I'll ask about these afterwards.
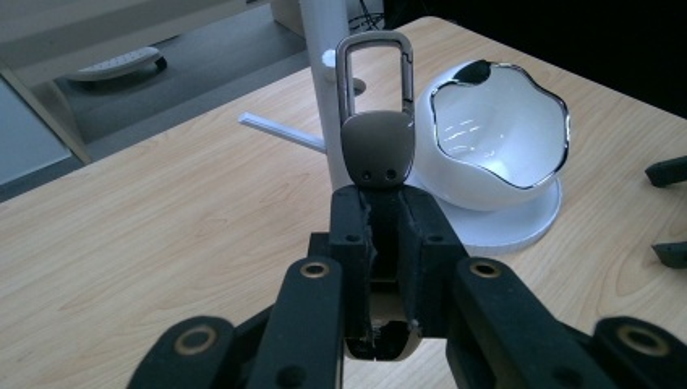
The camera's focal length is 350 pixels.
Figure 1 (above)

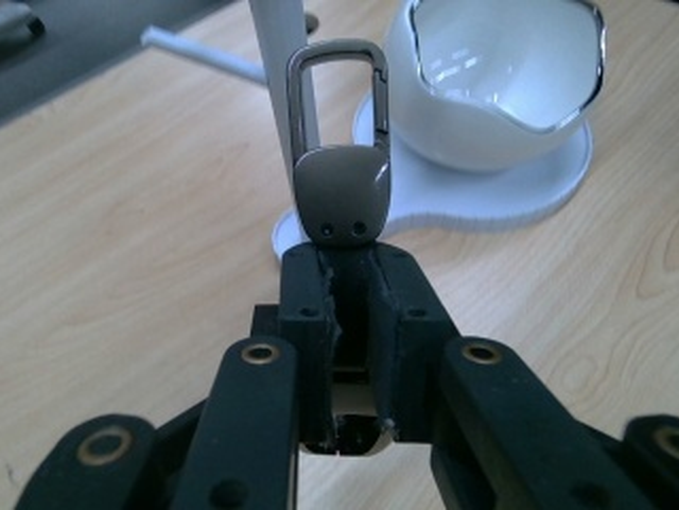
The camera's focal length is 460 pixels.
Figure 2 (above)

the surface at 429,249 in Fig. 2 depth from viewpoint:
307 mm
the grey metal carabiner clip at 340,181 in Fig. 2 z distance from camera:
117 mm
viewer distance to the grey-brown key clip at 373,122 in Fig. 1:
113 mm
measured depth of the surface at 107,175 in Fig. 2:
354 mm
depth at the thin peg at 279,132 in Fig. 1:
192 mm
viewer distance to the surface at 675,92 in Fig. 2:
379 mm
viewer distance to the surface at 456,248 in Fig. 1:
79 mm
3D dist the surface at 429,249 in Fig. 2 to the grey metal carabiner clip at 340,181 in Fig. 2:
200 mm
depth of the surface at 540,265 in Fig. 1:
297 mm
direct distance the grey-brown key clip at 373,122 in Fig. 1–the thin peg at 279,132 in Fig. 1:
91 mm
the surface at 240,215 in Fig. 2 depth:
327 mm
